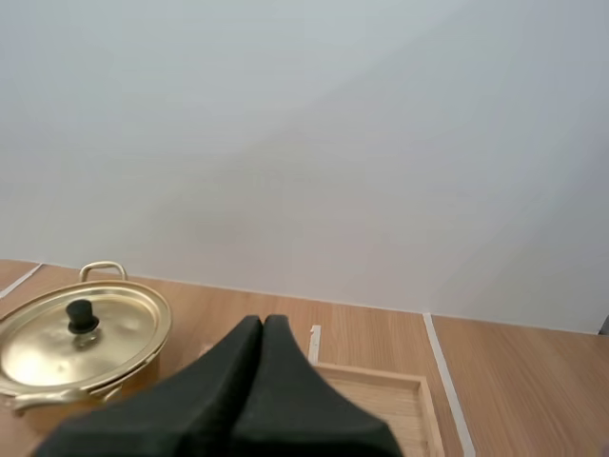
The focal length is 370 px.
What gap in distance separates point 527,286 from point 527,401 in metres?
0.167

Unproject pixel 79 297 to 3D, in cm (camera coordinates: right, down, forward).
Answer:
(-26.3, 7.5, 42.2)

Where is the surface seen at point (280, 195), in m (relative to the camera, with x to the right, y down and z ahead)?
(-0.036, -0.050, 0.503)

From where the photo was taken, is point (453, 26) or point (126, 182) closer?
point (453, 26)

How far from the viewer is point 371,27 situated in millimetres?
403

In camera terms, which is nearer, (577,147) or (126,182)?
(577,147)

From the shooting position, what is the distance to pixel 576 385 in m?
0.456

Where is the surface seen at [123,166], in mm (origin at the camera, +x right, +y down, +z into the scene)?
(-254, -91, 506)

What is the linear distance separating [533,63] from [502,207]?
172mm

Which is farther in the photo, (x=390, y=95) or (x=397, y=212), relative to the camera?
(x=397, y=212)

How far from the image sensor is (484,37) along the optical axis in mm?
397

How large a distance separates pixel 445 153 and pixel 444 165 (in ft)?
0.048

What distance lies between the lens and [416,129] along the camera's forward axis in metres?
0.447

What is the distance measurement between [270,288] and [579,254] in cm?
43.8

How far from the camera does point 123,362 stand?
0.341 meters

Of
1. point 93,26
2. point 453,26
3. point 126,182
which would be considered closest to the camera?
point 453,26

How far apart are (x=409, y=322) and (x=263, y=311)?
0.708 feet

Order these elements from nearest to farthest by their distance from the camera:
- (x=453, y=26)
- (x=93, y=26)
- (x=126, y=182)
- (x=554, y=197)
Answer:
1. (x=453, y=26)
2. (x=93, y=26)
3. (x=554, y=197)
4. (x=126, y=182)

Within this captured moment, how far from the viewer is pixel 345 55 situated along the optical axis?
418mm

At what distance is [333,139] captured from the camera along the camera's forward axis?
462 millimetres

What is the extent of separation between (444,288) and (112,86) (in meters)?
0.526

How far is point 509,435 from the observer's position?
0.385 m

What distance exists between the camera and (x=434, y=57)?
41.0cm
